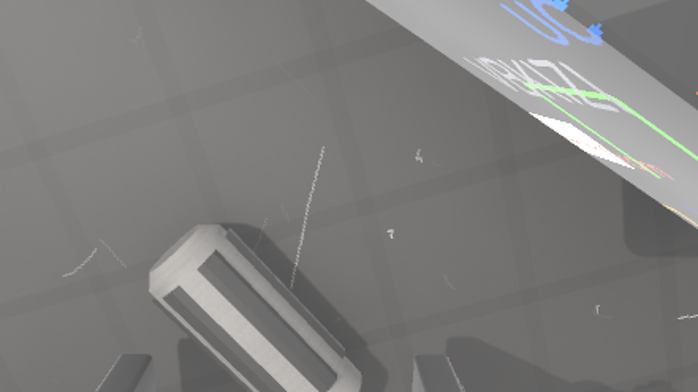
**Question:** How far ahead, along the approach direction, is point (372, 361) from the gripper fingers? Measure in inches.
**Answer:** 0.8in

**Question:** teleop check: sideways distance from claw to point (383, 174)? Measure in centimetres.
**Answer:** right 2.2cm

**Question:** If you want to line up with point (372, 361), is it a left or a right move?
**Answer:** right

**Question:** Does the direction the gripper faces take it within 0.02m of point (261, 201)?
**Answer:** no

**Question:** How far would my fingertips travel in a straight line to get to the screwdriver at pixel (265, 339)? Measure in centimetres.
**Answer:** 1.3cm

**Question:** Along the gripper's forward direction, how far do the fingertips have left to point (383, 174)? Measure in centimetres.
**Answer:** 1.9cm

